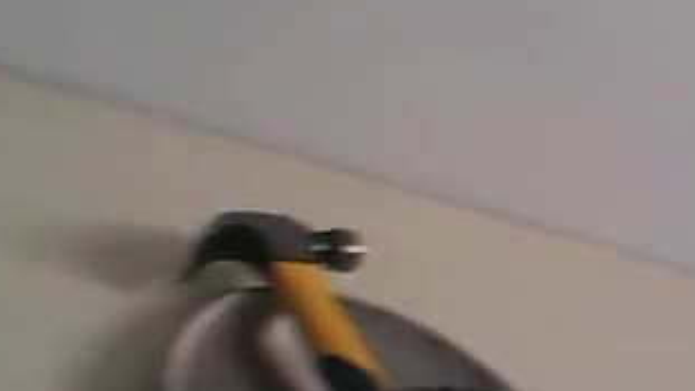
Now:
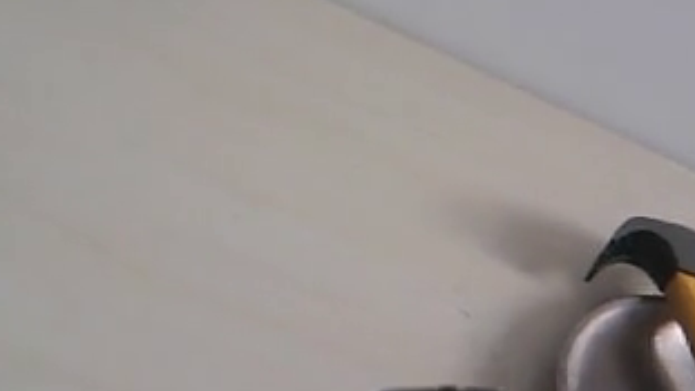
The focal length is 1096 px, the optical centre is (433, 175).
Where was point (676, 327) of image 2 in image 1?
[284, 313]
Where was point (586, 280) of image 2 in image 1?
[183, 283]
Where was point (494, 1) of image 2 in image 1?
[61, 10]
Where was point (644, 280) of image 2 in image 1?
[250, 272]
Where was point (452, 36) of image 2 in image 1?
[21, 53]
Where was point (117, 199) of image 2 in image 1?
out of view
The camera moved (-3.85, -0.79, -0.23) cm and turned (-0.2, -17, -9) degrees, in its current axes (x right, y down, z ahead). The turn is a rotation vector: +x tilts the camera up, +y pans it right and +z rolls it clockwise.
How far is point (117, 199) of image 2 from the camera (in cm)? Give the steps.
In image 1: out of view, so can't triangulate
Depth ≈ 44.3 cm
